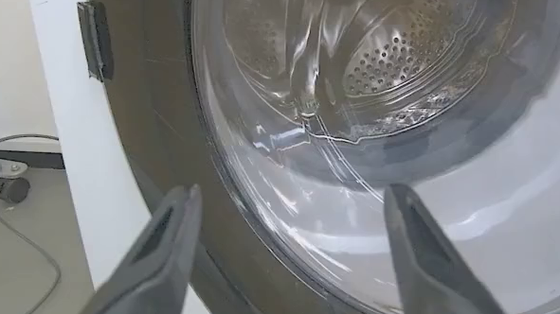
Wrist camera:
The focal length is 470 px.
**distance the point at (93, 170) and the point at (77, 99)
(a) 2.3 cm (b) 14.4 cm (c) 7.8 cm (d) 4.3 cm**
(c) 7.8 cm

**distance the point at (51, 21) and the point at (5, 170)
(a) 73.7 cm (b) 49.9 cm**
(a) 73.7 cm

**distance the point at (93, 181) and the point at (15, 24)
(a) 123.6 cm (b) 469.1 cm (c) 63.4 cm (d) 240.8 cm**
(c) 63.4 cm

